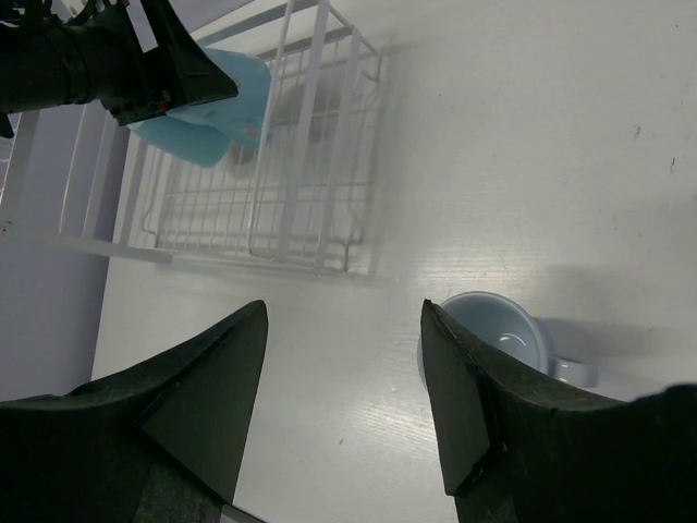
Question: Looking at this photo, is the point at 99,194 or the point at 618,174 farther from where the picture was taken? Reply in plain English.
Answer: Ranking the point at 99,194 and the point at 618,174 by depth, the farther comes out as the point at 99,194.

Question: When you look at this picture and think about how far things are from the camera, which would you say is nearer, the point at 435,489 or the point at 141,256? Reply in plain English.
Answer: When the point at 435,489 and the point at 141,256 are compared by distance to the camera, the closer is the point at 435,489.

Question: From this vantage point, how far off is the point at 167,327? A rough figure will do. Reply in plain English.
Answer: The estimated depth of the point at 167,327 from the camera is 64 cm.

